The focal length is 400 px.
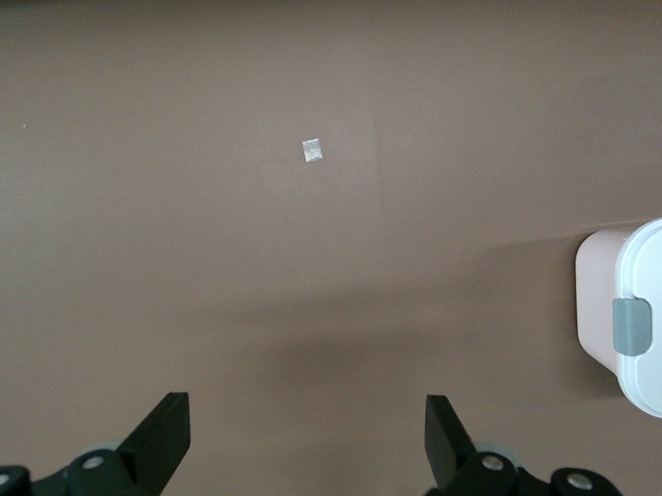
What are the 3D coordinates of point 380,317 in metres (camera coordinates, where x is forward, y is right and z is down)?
(0.597, 0.068, 0.097)

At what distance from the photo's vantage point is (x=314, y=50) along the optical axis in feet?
1.800

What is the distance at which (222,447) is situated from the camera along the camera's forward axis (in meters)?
0.627

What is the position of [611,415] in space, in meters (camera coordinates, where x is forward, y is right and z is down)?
(0.614, 0.429, 0.253)

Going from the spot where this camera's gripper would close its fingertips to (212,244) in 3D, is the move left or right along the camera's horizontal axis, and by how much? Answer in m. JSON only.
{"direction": "left", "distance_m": 0.168}

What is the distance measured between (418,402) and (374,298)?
17.9 cm

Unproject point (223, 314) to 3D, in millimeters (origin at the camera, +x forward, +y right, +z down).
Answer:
(599, -165, 93)

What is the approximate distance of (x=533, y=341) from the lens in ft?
1.967

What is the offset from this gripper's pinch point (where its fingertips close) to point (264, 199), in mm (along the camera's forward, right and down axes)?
(412, -90, -138)

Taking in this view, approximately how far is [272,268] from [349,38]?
338 mm

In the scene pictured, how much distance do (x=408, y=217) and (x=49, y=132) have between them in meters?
0.527

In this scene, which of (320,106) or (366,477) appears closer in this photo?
(320,106)

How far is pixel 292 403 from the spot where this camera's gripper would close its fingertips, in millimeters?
487

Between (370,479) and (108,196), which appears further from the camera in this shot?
(370,479)

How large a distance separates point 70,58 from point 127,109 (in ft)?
0.333

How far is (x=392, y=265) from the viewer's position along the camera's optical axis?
587 mm

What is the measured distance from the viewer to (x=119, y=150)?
56.9 centimetres

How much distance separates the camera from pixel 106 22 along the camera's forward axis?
0.547 metres

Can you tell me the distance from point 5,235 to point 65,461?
367mm

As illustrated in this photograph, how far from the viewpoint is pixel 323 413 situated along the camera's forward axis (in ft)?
2.029

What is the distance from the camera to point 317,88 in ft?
1.821

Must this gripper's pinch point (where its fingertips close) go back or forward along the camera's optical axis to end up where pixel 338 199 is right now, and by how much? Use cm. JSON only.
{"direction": "forward", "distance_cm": 41.1}

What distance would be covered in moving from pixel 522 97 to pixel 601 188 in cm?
17.3

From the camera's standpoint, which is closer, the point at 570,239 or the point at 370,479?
the point at 570,239

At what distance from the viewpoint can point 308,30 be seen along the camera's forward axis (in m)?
0.545
